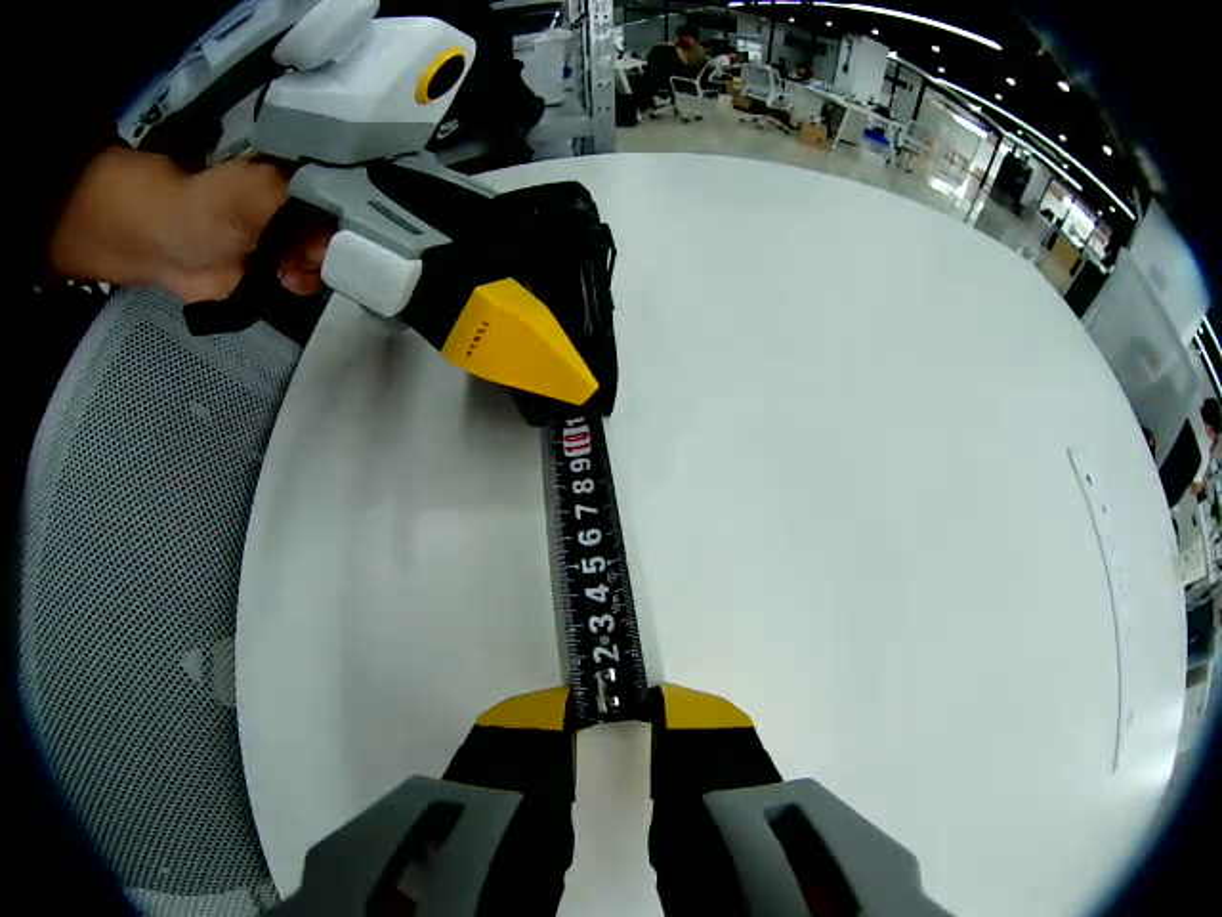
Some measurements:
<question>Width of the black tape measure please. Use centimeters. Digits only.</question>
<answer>2.2</answer>
